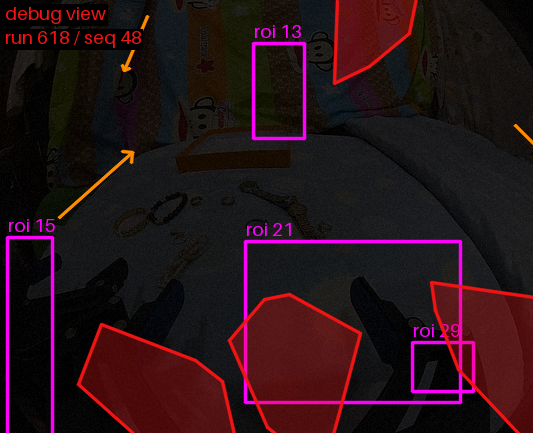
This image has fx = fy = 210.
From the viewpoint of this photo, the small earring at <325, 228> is 21 cm away.
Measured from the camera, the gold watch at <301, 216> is 23 cm away.
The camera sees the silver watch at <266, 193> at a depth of 27 cm.
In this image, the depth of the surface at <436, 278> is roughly 15 cm.
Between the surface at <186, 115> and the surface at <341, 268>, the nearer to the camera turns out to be the surface at <341, 268>.
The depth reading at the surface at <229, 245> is 20 cm.
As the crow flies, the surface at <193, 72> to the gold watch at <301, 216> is 65 cm.
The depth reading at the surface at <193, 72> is 52 cm.
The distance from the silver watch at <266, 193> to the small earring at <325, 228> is 9 cm.
